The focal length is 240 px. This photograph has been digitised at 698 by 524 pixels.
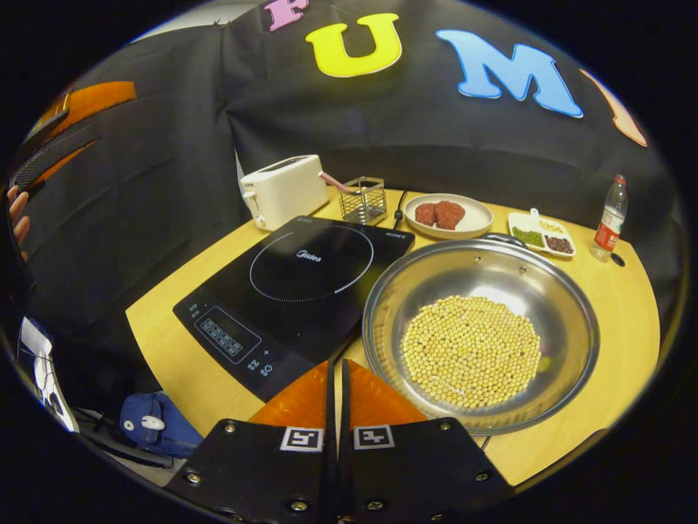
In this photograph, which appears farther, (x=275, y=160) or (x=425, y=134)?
(x=275, y=160)

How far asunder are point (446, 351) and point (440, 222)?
12.81 inches

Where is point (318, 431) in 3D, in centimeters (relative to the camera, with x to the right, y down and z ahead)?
(-0.9, 6.7, 6.1)

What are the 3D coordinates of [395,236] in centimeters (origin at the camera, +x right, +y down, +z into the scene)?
(7.8, -4.8, 37.9)

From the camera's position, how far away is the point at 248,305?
0.274 metres

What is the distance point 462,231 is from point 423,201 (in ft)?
0.638

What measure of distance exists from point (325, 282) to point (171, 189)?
0.931 m

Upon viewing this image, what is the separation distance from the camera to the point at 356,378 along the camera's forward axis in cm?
11.3

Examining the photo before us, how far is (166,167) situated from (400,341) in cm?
111.1

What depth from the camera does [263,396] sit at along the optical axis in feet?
0.553

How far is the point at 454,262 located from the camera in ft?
0.959

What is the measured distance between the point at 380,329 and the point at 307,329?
7.7cm

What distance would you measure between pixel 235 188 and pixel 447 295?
0.972 m

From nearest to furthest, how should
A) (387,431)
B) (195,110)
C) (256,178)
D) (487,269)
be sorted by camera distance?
(387,431)
(487,269)
(256,178)
(195,110)

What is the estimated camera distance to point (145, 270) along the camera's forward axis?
687mm

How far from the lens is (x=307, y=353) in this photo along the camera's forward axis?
21.2 cm

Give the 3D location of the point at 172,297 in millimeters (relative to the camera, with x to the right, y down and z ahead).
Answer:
(-370, 83, 385)

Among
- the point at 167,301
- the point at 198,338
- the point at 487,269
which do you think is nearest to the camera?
the point at 198,338

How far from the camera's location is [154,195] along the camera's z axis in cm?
69.1

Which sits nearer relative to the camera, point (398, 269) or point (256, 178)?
point (398, 269)

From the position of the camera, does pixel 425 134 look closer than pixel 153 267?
Yes

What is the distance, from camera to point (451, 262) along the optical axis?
29.2 centimetres

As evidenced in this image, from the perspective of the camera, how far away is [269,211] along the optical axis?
50.5 cm
